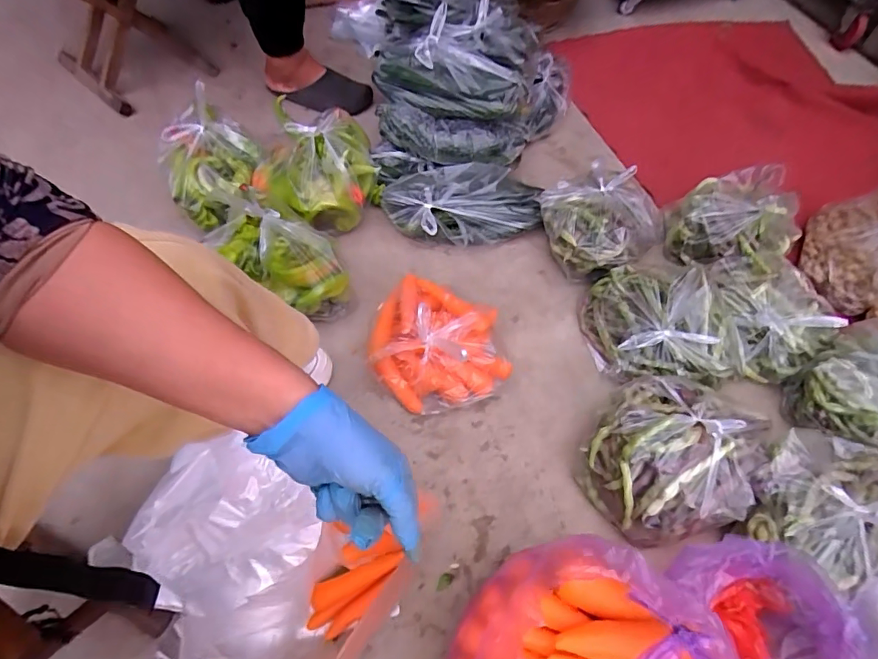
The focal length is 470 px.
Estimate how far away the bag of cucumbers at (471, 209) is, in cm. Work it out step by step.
Endpoints: (381, 203), (541, 192)
Actual size ≈ 36.1 cm
Apparent size = √((541 − 381)² + (203 − 192)²) = 160 px
Distance from the camera = focal length × actual size / apparent size = 470 × 36.1 / 160 = 106.0 cm
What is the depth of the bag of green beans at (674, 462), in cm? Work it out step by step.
Endpoints: (583, 456), (764, 456)
Actual size ≈ 28.6 cm
Apparent size = 764 − 583 = 181 px
Distance from the camera = focal length × actual size / apparent size = 470 × 28.6 / 181 = 74.3 cm
